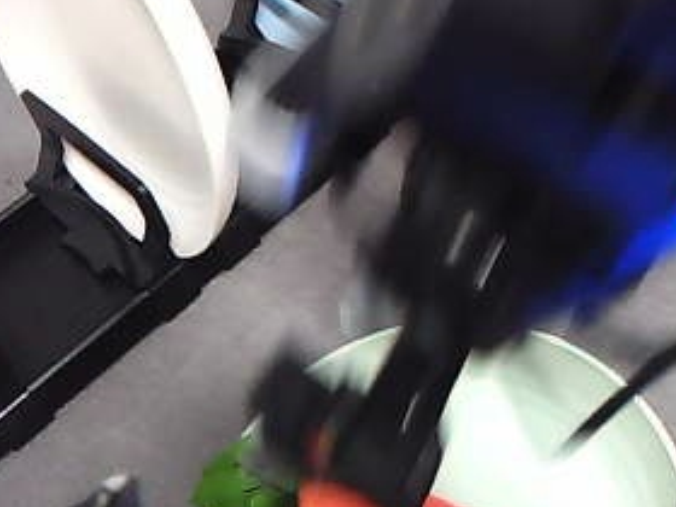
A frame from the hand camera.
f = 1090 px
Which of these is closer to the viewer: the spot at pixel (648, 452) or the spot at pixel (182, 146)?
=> The spot at pixel (648, 452).
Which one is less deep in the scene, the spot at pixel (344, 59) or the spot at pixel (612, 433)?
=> The spot at pixel (344, 59).
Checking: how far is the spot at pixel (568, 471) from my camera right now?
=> 45.9 cm.
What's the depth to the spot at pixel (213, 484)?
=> 44.7 cm.
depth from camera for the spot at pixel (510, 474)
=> 46.6 cm.
